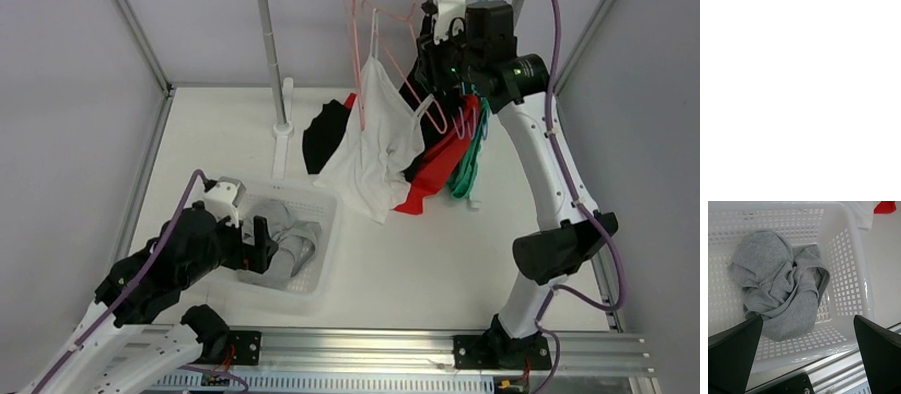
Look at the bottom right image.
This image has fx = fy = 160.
Question: How far is the crumpled grey knit garment at (780, 293) from the end of the gripper fingers? Answer in a sentence.
Answer: The distance separating the crumpled grey knit garment at (780, 293) from the fingertips is 115 mm.

Question: I need to center on the white perforated plastic basket at (856, 261). Shift left or right? Answer in a sentence.
Answer: To grasp the white perforated plastic basket at (856, 261), the jaws have to slide right.

